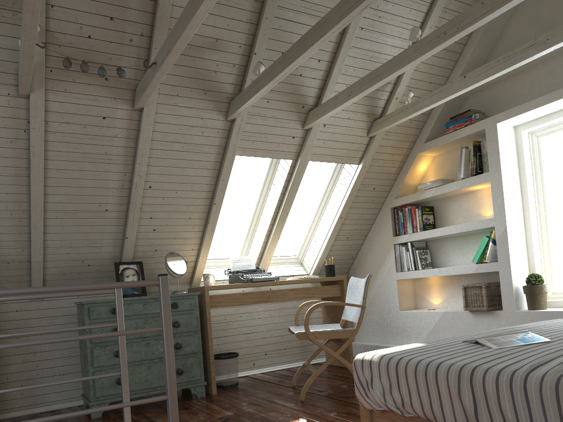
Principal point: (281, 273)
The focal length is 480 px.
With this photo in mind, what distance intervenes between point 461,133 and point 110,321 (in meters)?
2.89

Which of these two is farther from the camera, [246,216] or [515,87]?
[246,216]

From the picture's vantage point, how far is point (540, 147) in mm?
3460

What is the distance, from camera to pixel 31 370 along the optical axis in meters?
3.46

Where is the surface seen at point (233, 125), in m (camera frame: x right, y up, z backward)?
(-0.32, 0.98, -3.21)

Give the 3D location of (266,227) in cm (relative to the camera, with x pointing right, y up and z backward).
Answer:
(-13, 39, -406)

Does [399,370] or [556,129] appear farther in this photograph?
[556,129]

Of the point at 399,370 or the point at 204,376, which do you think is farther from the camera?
the point at 204,376

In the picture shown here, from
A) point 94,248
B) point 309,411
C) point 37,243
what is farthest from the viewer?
point 94,248

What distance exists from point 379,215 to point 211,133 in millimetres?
1923

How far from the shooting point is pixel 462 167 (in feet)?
12.0

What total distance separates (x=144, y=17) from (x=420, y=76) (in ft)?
6.71

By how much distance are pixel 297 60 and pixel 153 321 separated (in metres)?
1.93

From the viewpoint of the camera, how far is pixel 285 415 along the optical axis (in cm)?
280

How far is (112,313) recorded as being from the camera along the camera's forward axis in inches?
126

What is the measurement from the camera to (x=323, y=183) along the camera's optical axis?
4.30 meters

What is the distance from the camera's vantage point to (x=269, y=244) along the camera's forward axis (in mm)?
4116

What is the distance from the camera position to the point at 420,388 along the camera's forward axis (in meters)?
1.63

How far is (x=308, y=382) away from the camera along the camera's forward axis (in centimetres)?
313

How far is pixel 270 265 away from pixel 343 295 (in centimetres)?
79

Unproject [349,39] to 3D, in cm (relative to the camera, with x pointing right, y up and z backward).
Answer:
(44, 151, -311)

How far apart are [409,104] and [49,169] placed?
241 centimetres

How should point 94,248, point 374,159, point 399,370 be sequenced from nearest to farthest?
point 399,370, point 94,248, point 374,159
